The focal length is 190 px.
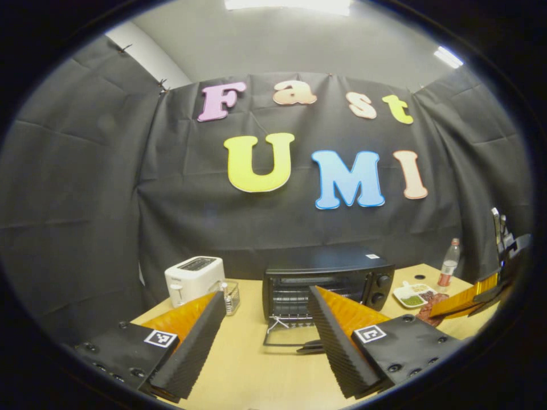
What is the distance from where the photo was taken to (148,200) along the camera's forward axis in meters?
0.821

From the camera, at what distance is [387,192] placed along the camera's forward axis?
0.810 m

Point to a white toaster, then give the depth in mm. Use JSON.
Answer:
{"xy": [192, 279], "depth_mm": 458}

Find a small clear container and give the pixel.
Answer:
(230, 296)

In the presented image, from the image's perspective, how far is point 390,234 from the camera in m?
0.776

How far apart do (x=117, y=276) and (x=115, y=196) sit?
44.4cm

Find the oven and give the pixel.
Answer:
[328,279]

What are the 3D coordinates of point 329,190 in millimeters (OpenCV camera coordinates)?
(268, -79, 836)

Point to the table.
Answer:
(248, 369)

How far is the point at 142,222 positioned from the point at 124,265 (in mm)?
292

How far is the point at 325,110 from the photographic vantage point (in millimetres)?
905

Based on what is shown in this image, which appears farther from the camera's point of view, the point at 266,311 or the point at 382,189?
the point at 382,189

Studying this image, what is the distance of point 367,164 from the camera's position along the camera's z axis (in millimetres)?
841

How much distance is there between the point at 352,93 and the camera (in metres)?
0.921

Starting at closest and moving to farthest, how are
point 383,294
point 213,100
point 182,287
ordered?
point 383,294, point 182,287, point 213,100

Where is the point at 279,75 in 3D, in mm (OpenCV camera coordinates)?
(66, -1050, 987)

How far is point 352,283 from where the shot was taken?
0.515 m

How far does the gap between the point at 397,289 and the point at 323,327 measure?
66.8cm

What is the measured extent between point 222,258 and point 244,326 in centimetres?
45.5

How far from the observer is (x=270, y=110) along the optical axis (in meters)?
0.927

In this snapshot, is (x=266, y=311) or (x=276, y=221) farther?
(x=276, y=221)
